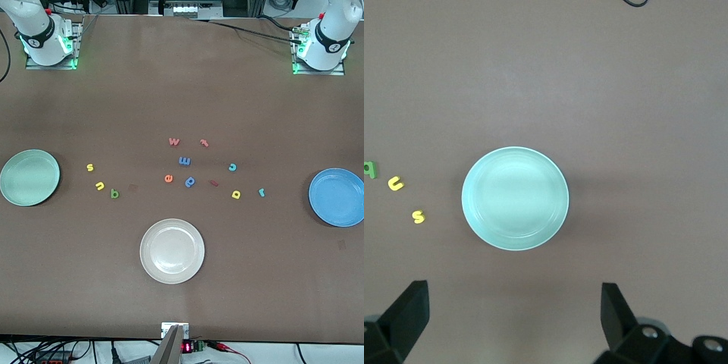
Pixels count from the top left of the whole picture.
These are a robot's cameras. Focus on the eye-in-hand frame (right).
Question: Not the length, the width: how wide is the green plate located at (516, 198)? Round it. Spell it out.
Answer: Twenty centimetres.

